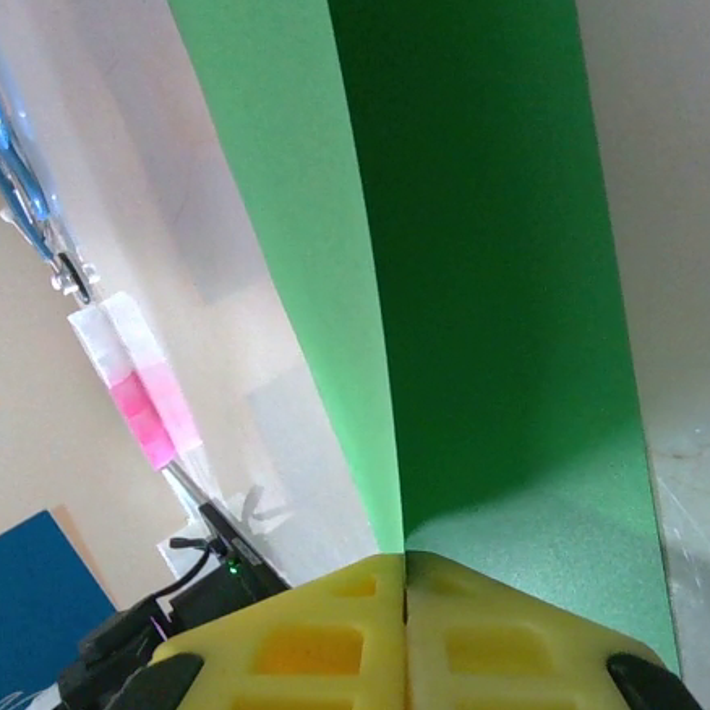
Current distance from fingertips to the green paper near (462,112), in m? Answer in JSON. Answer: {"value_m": 0.066}
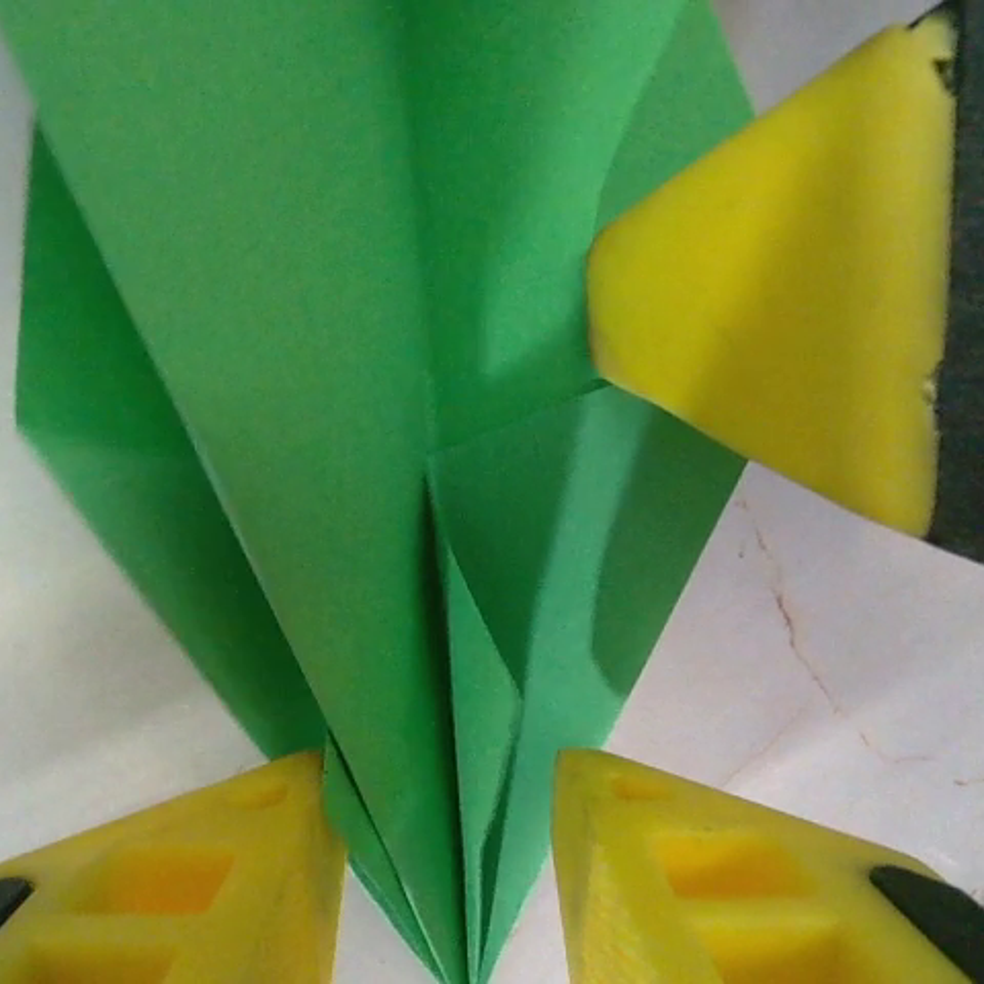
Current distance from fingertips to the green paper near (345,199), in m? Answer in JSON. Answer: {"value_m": 0.065}
